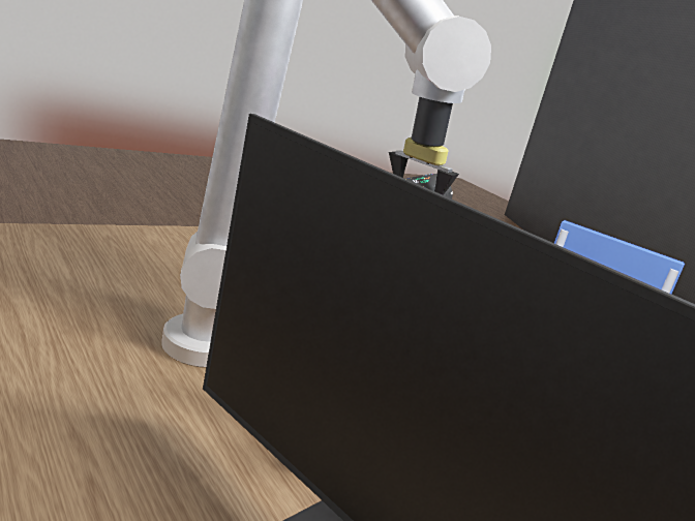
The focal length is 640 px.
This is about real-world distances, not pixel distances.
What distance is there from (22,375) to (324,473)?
0.507m

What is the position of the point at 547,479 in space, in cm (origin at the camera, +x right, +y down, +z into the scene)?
(16.5, 18.1, 51.9)

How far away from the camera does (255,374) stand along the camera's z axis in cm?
78.4

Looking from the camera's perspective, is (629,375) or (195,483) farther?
(195,483)

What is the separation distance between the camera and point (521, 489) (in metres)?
0.537

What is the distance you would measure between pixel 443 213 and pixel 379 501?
31.1 cm

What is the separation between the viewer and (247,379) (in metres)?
0.797

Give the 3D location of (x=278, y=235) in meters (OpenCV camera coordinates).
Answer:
(-0.078, -0.029, 0.727)

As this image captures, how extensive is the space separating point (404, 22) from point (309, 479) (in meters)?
0.645

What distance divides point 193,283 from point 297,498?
375 mm

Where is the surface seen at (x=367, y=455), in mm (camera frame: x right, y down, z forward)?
(21, 203, 663)

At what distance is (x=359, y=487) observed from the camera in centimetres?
67.7

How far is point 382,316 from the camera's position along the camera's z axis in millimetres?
629

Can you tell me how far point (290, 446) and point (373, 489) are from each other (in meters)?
0.132

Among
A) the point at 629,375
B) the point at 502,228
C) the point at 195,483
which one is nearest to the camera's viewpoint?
the point at 629,375

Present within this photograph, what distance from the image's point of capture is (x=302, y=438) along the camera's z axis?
2.410 ft

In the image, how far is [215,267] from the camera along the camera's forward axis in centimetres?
100.9

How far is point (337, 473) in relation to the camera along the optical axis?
698mm

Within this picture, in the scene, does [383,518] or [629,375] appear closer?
[629,375]

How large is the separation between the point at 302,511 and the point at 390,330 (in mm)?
314

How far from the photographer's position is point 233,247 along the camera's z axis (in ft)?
2.594

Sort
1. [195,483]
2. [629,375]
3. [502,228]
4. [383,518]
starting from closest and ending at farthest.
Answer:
[629,375] → [502,228] → [383,518] → [195,483]
